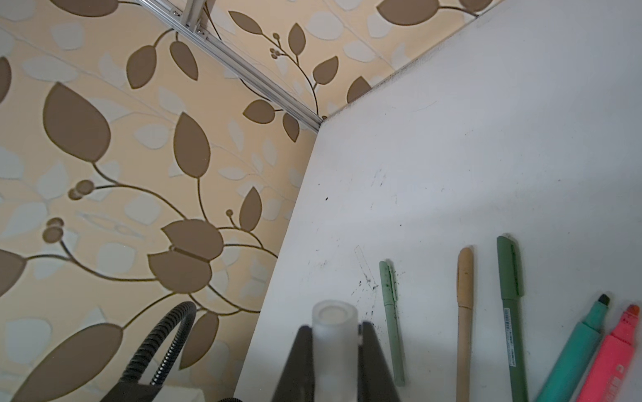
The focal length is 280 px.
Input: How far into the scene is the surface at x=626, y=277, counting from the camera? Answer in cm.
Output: It's about 20.7 cm away.
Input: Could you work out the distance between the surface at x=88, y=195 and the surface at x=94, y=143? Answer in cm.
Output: About 9.9 cm, straight-line.
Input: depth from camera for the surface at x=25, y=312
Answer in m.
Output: Roughly 0.488 m from the viewpoint.
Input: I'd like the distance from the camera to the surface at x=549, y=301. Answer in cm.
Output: 23.9 cm from the camera.
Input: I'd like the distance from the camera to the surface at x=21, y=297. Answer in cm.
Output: The depth is 48.7 cm.
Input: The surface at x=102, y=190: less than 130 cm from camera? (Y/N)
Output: Y
